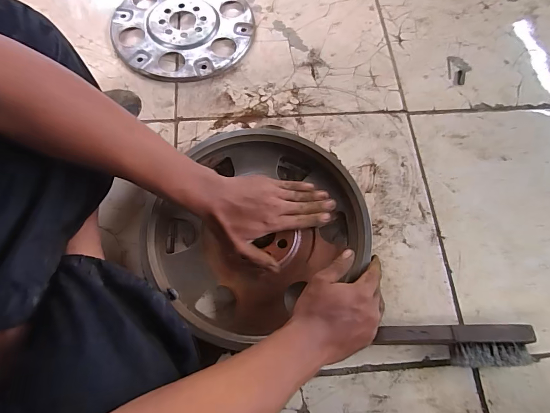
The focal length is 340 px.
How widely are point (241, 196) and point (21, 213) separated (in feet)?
0.79

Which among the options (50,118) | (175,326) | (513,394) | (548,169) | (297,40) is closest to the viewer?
(50,118)

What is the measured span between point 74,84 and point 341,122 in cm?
41.0

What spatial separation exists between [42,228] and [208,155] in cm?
23.9

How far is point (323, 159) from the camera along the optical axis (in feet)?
1.67

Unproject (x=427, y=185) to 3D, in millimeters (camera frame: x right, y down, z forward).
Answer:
(249, -35, 546)

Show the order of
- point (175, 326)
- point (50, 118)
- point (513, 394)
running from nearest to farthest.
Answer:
1. point (50, 118)
2. point (175, 326)
3. point (513, 394)

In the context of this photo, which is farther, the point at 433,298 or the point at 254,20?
the point at 254,20

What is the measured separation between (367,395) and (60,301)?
15.16 inches

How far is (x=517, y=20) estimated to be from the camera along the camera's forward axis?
668 millimetres

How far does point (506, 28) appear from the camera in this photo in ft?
2.18

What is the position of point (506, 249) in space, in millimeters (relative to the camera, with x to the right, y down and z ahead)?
(350, 65, 505)

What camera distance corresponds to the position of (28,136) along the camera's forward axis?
298 millimetres

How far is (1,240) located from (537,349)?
2.214ft

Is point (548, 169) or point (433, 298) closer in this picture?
point (433, 298)

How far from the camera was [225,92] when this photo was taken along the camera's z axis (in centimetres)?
60.3

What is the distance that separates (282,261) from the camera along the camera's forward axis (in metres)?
0.47

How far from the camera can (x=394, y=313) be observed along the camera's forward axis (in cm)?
47.0

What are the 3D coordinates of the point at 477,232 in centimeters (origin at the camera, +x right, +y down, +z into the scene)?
(31.1, 4.1, 51.4)

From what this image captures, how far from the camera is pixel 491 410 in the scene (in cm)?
42.9

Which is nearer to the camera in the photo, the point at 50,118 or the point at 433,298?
the point at 50,118

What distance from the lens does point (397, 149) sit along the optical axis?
1.863ft

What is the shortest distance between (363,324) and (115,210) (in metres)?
0.40
